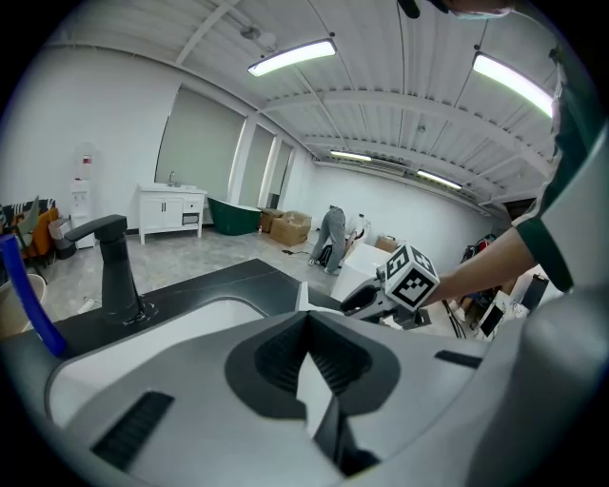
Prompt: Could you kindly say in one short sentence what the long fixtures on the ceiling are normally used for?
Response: They are used to light the room.

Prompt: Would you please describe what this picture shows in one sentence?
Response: A wide-angle view from a gripper shows a sink area up close, with a person's arm and a patterned marker cube at the right, and a large white-walled room with furniture, boxes and another person in the background.

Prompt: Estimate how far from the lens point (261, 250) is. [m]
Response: 2.35 m

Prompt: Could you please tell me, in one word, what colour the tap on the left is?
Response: Black

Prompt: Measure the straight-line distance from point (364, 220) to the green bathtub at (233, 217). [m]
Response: 3.87 m

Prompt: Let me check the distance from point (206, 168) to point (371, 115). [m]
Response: 3.20 m

